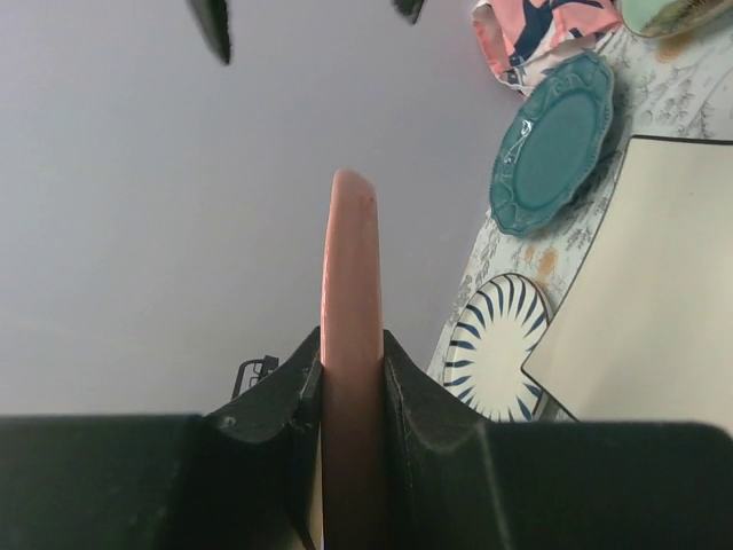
depth of the point at (x=363, y=352)
Tell me briefly. -> Looks like 11 centimetres.
Compute the depth of the point at (x=339, y=53) in camera coordinates. Tell me briefly. -> It's 59 centimetres away.
Is the point at (x=617, y=65) nearer than 32 centimetres to the camera or not? -> no
Find the distance between the point at (x=646, y=56) and the camera. Tell me briefly. -> Somewhere near 41 centimetres.
i need the depth for the point at (x=274, y=79)
Tell me briefly. -> Around 59 centimetres.
